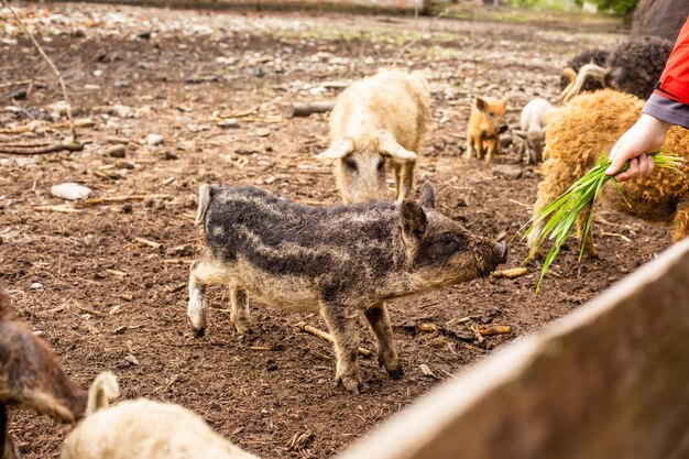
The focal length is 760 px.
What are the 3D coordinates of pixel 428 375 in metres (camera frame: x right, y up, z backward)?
(0.52, -0.90, -4.68)

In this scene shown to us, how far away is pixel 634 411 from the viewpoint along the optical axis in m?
1.09

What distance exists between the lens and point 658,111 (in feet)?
10.7

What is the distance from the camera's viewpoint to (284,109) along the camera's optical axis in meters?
10.8

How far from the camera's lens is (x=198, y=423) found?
8.39ft

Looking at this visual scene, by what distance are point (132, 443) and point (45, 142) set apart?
22.8 feet

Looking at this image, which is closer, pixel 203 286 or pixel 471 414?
pixel 471 414

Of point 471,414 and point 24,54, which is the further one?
point 24,54

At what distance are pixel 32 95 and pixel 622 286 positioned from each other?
10592 mm

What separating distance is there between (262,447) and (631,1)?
2264cm

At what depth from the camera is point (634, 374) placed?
42.3 inches

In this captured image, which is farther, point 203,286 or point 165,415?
point 203,286

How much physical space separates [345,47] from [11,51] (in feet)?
20.8

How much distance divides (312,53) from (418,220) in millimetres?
11089

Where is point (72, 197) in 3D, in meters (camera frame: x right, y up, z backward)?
(-2.55, 0.30, -7.10)

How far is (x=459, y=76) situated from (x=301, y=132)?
4770mm

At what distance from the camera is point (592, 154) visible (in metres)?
5.84

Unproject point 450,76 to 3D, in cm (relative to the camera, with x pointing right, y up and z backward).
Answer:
(188, 271, -1341)

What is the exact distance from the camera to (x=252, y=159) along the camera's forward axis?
8625 mm

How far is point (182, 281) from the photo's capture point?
5.71 metres

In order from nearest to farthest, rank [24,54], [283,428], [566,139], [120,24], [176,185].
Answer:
[283,428] → [566,139] → [176,185] → [24,54] → [120,24]

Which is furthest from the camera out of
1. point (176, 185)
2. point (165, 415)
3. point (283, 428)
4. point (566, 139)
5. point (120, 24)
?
point (120, 24)

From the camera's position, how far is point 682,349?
1.17m
